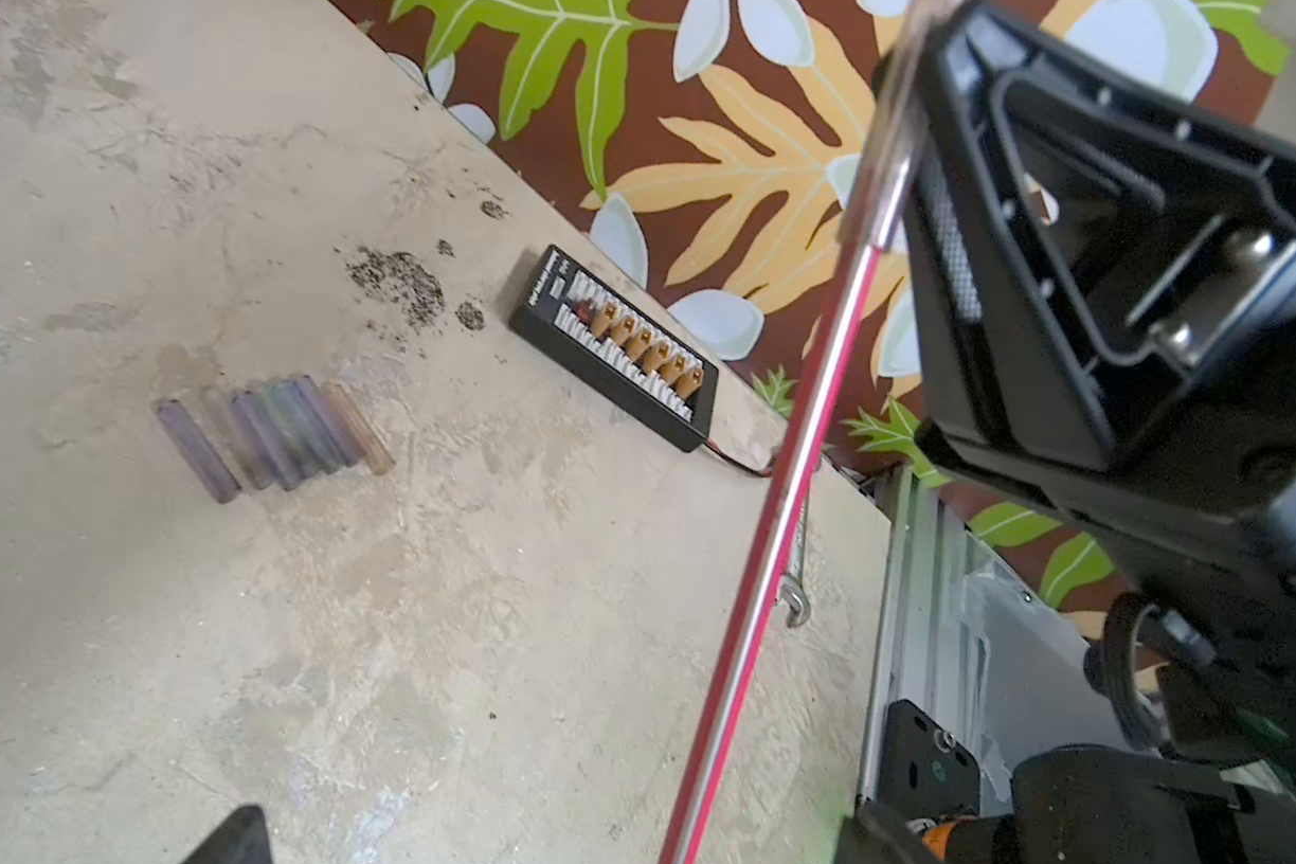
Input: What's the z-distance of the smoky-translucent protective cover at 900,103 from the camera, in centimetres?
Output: The camera is 13.4 cm from the smoky-translucent protective cover at 900,103.
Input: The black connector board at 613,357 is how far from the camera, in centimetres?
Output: Depth: 44.1 cm.
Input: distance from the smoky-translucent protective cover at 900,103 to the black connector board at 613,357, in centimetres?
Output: It comes to 30.9 cm.
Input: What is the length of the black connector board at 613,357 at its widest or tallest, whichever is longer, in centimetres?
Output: 14.2 cm or so.
